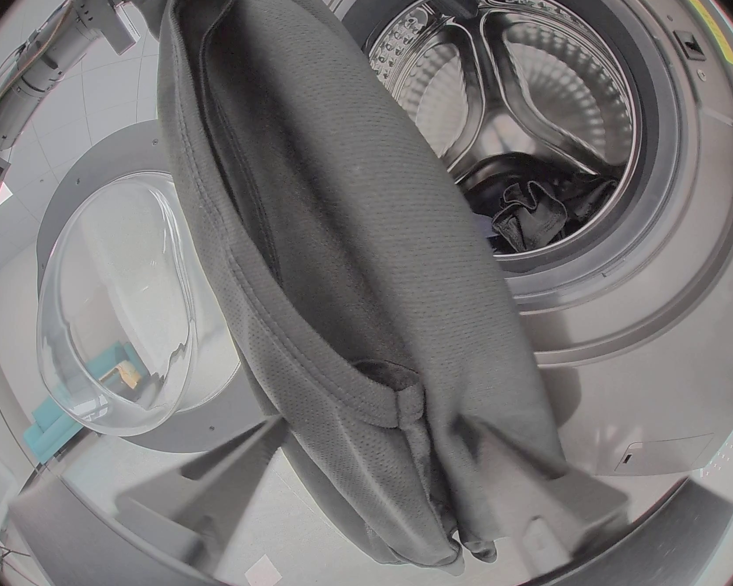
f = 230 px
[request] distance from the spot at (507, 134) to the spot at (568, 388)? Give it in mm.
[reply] 386 millimetres
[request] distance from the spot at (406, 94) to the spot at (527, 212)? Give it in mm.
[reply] 366 millimetres
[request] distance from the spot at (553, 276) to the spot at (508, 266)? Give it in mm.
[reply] 66 millimetres
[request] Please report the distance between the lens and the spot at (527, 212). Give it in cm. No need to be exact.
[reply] 22 centimetres
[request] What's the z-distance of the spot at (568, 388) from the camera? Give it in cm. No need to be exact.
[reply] 16 centimetres
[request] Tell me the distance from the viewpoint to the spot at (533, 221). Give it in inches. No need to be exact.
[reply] 9 inches
